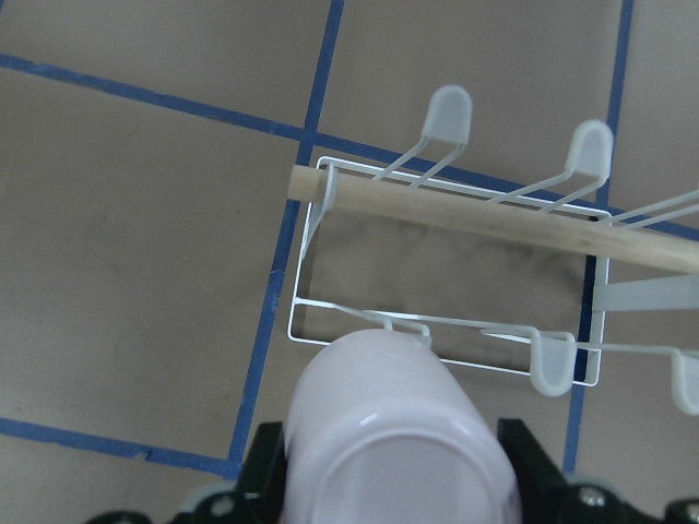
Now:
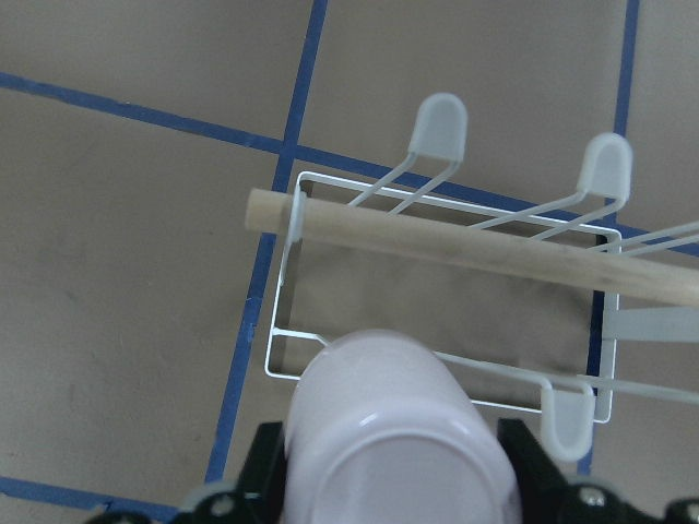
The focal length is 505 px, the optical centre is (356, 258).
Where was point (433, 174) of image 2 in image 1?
[439, 157]
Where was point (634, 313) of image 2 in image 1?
[621, 287]
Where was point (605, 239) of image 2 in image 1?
[596, 220]
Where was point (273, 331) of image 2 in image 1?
[295, 300]
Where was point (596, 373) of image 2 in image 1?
[586, 340]
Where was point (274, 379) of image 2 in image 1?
[296, 343]
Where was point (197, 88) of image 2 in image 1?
[225, 81]
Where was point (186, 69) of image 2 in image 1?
[215, 63]
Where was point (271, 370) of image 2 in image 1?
[293, 335]
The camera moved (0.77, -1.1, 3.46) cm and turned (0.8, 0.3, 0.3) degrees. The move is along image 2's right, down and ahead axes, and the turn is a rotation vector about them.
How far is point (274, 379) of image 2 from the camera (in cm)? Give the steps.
Same point in image 1: (296, 343)
Lens distortion: small
Without the rotation = (296, 343) rotated by (-0.8, -0.3, -0.3) degrees = (294, 351)
Parallax in y = 351 − 379 = -28 px
Pixels from centre = 351 − 258 = 93 px
Depth = (focal length × move down − pixels from centre × move ahead) ÷ parallax = (505 × (-1.1) − 93 × 3.46) ÷ (-28) = (-555.5 − 321.78) ÷ (-28) = -877.28 ÷ (-28) = 31.3 cm
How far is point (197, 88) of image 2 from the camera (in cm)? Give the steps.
Same point in image 1: (225, 81)
Lens distortion: small
Without the rotation = (225, 81) rotated by (-0.8, -0.3, -0.3) degrees = (222, 89)
Parallax in x = 222 − 197 = 25 px
Pixels from centre = 222 − 356 = -134 px
Depth = (focal length × move right − pixels from centre × move ahead) ÷ parallax = (505 × 0.77 − (-134) × 3.46) ÷ 25 = (388.85 − (-463.64)) ÷ 25 = 852.49 ÷ 25 = 34.1 cm
